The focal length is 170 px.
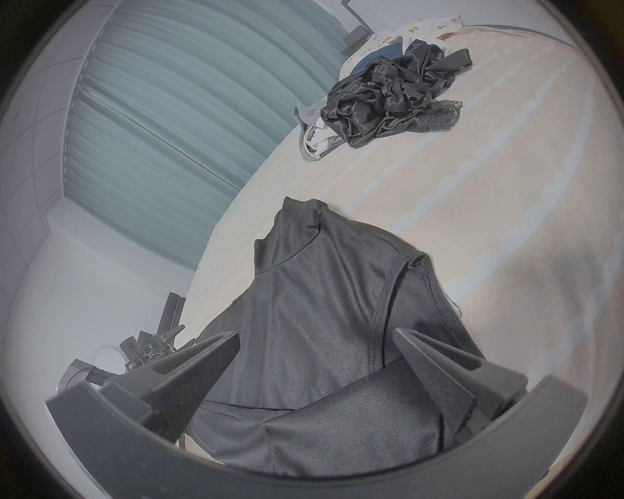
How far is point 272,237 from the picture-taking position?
317mm

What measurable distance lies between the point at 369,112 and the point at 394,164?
11.7cm

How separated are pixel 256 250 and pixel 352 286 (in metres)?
0.23

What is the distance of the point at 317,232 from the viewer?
22.7 centimetres

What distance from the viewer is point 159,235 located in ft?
5.69

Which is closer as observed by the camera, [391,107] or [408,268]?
[408,268]

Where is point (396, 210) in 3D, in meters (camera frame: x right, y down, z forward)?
(0.086, -0.040, 0.160)

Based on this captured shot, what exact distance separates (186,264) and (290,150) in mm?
2468

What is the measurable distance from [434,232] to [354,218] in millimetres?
95

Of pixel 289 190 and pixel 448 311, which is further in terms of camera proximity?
pixel 289 190

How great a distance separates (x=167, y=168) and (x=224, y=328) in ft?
6.22

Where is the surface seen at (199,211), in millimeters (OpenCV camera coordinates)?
(-1279, -435, 1658)

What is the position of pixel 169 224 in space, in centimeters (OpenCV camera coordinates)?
(-176.2, -31.2, 168.3)

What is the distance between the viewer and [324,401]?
0.11 metres

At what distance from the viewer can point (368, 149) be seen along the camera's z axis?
0.795 ft

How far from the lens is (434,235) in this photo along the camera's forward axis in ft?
0.40

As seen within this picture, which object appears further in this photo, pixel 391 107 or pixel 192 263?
pixel 192 263

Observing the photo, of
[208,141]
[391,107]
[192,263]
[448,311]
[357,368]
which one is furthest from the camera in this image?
[192,263]

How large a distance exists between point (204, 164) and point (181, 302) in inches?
72.46

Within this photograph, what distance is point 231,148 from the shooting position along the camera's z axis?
1297 millimetres

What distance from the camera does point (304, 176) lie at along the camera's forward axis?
0.38 meters

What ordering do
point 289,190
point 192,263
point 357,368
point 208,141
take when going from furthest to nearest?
point 192,263, point 208,141, point 289,190, point 357,368

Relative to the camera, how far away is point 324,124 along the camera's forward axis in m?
0.29
